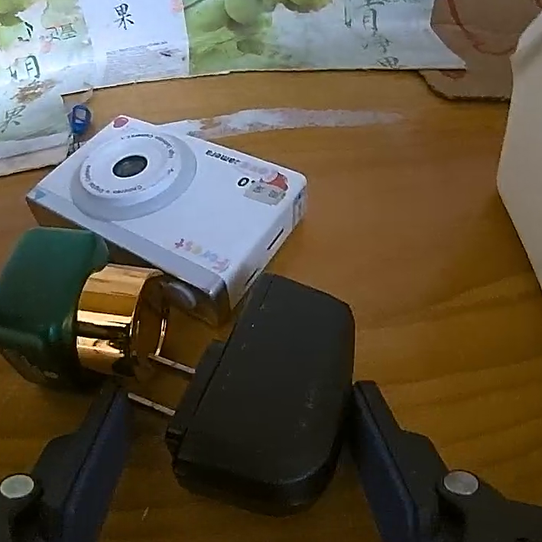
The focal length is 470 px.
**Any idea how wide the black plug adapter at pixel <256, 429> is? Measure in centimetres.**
Best guess: 3.7 centimetres.

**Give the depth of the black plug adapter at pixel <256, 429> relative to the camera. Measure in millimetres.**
100 millimetres.

